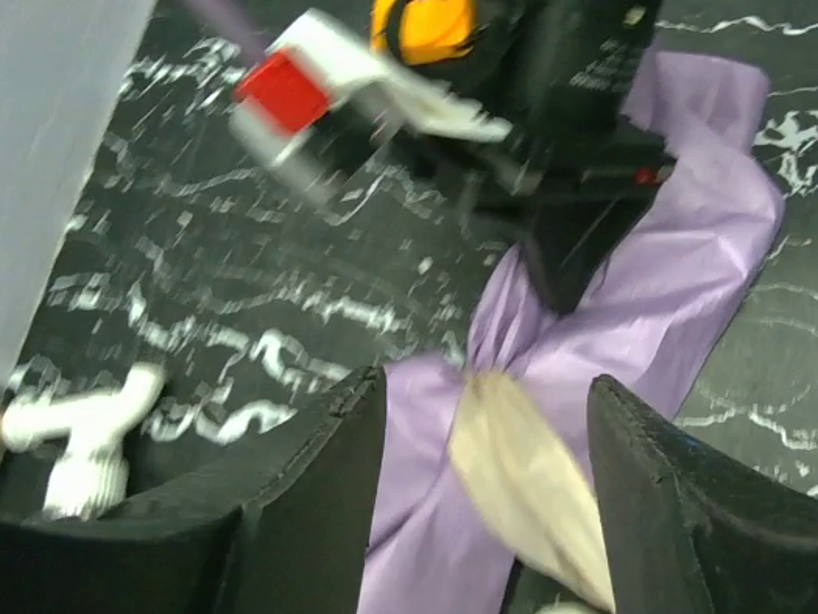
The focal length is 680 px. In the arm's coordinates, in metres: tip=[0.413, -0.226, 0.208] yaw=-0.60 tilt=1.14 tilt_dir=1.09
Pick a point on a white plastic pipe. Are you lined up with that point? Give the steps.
White plastic pipe: pixel (91, 418)
Going straight down, the gripper lands at: (575, 428)
Offset right in the picture ≈ -0.276 m
Offset up in the picture ≈ 0.010 m
Picture right, in the arm's axes = (cos(yaw), sin(yaw)) = (cos(-0.60), sin(-0.60)) = (0.825, -0.565)
Picture up, in the arm's axes = (-sin(yaw), cos(yaw)) = (0.565, 0.825)
Move = offset right × picture right + offset up × picture up = -0.276 × (0.825, -0.565) + 0.010 × (0.565, 0.825) = (-0.222, 0.164) m
New position = tip + move = (0.413, -0.226) + (-0.222, 0.164) = (0.191, -0.062) m
Distance to move = √((-0.222)² + 0.164²) = 0.276 m
Lined up (within 0.02 m)? 0.276 ≥ 0.02, so no
